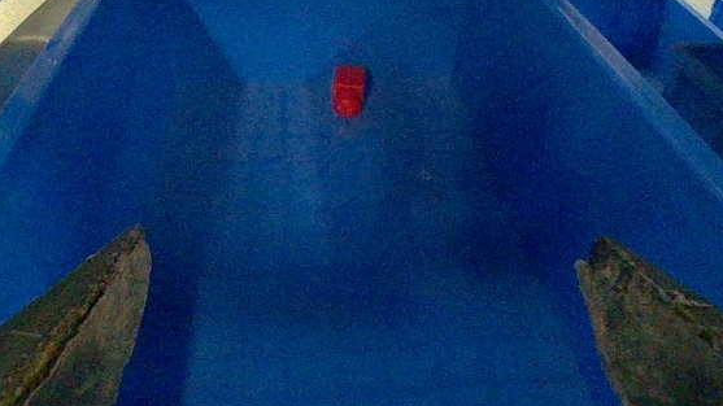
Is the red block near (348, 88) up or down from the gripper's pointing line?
down

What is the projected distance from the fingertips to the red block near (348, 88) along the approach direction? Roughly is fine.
41 cm

